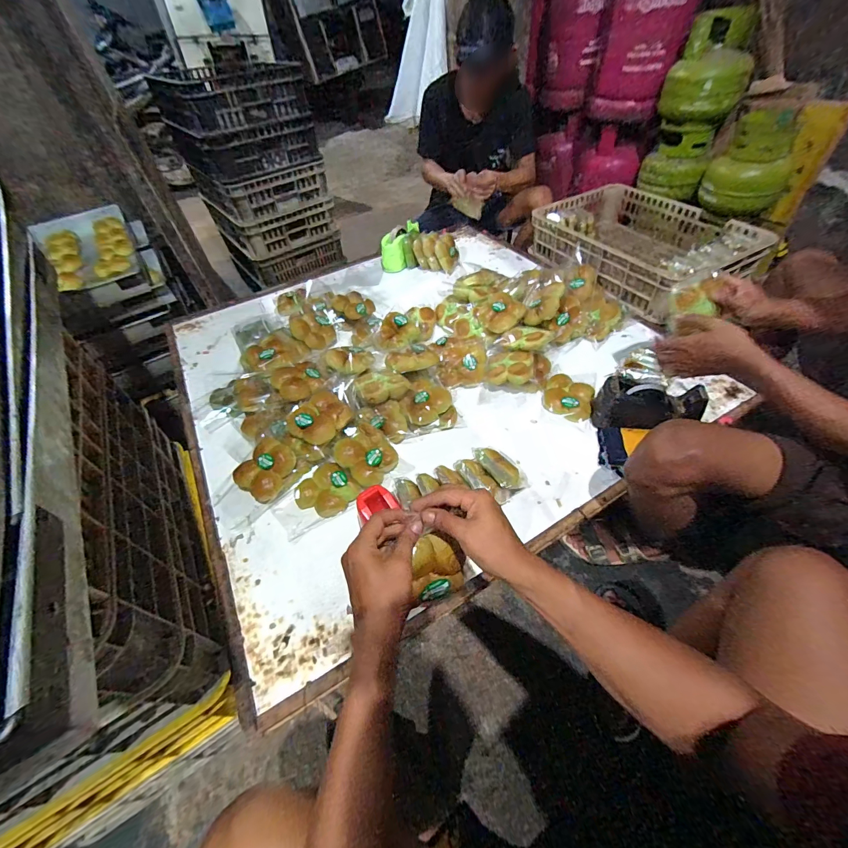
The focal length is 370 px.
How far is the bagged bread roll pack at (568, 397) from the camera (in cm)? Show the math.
Edge pixels: (542, 389), (591, 409)
Actual span ≈ 12.6 cm
Span in pixels = √((591 - 542)² + (409 - 389)²) = 53 px
Depth = focal length · actual span / span in pixels = 370 · 12.6 / 53 = 88.0 cm
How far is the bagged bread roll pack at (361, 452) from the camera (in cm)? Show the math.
Edge pixels: (341, 436), (384, 478)
Actual span ≈ 12.5 cm
Span in pixels = √((384 - 341)² + (478 - 436)²) = 60 px
Depth = focal length · actual span / span in pixels = 370 · 12.5 / 60 = 77.1 cm
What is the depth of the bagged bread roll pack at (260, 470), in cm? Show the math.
Edge pixels: (287, 443), (244, 491)
Actual span ≈ 13.2 cm
Span in pixels = √((287 - 244)² + (491 - 443)²) = 64 px
Depth = focal length · actual span / span in pixels = 370 · 13.2 / 64 = 76.3 cm
